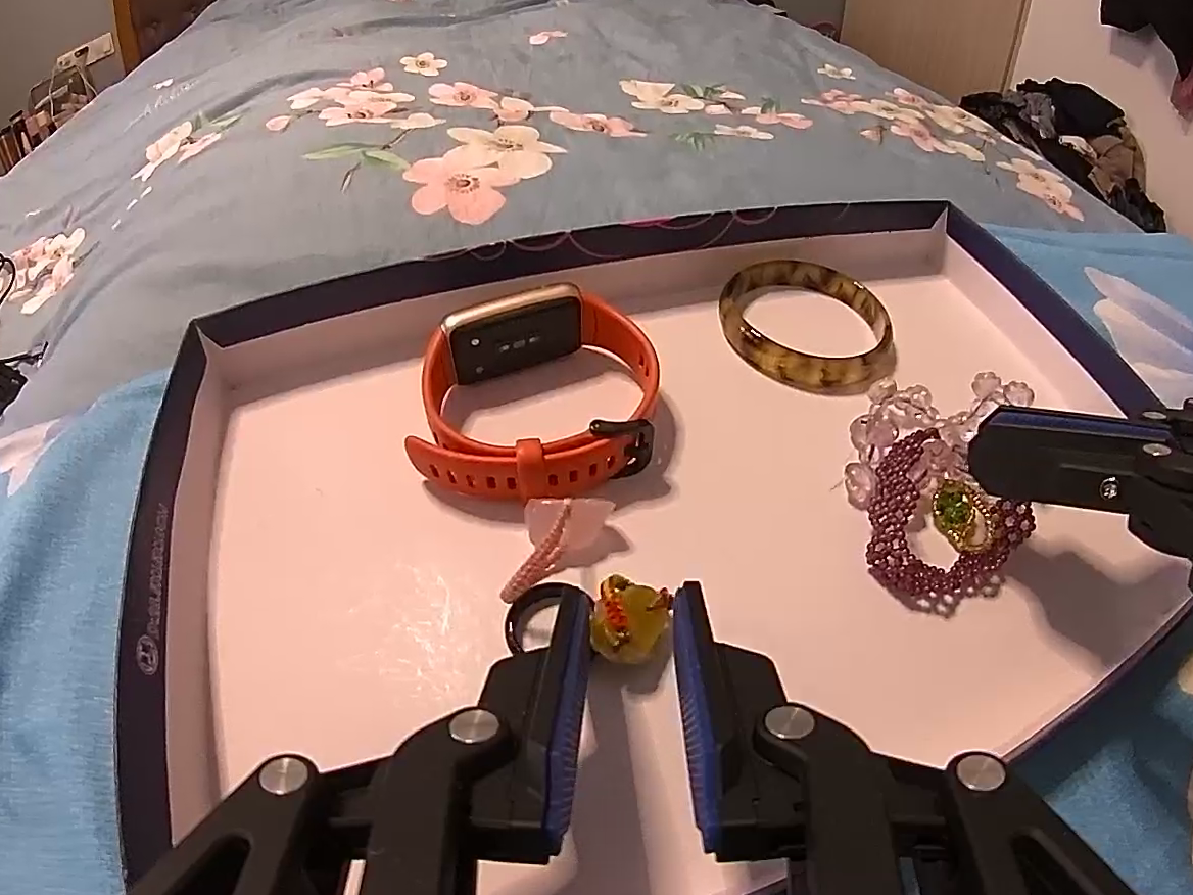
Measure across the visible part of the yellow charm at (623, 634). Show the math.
Physical size ≈ 1.8 cm
Edge pixels: (614, 663), (641, 585)
Size in the image = √((641 − 614)² + (663 − 585)²) = 83 px
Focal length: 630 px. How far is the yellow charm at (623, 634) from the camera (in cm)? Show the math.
Depth = focal length × physical size / size in the image = 630 × 1.8 / 83 = 13.7 cm
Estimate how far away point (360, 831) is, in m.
0.065
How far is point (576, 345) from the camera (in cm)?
19.1
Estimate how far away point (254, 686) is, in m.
0.123
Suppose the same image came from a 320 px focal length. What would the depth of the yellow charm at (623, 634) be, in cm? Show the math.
Depth = focal length × physical size / size in the image = 320 × 1.8 / 83 = 6.9 cm
